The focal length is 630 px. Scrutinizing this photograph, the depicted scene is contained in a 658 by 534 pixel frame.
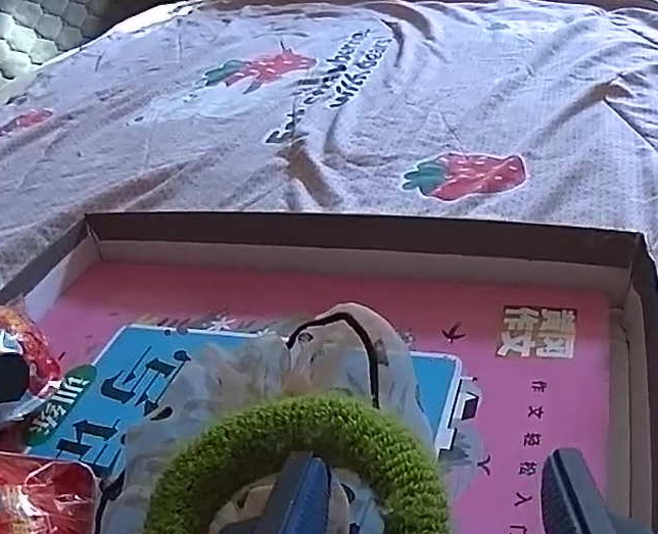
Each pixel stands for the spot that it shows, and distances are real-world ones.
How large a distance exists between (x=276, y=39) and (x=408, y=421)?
58.6 cm

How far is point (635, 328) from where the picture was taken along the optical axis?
0.224 m

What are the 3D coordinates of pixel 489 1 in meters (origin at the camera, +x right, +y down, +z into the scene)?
(0.181, -0.321, 0.687)

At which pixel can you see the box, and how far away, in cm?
(365, 231), 29.4 cm

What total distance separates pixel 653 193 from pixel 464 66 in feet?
0.815

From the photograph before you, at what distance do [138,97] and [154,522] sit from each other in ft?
1.725

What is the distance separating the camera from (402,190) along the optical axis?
371mm

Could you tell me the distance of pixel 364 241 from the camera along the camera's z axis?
0.296 m

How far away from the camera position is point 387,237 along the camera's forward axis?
0.956ft

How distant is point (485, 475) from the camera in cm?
19.2

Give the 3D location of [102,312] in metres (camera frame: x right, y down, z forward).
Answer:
(-0.120, 0.023, 0.317)

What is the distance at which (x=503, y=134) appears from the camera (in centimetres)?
40.8

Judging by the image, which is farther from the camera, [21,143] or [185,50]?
[185,50]

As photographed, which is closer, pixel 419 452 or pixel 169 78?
pixel 419 452

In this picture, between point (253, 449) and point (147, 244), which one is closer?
point (253, 449)

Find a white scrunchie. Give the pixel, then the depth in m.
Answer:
[263,379], 0.189 m

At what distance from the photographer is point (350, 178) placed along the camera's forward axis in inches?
15.40

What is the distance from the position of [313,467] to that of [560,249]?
18.7cm

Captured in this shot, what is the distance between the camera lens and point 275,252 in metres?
0.315
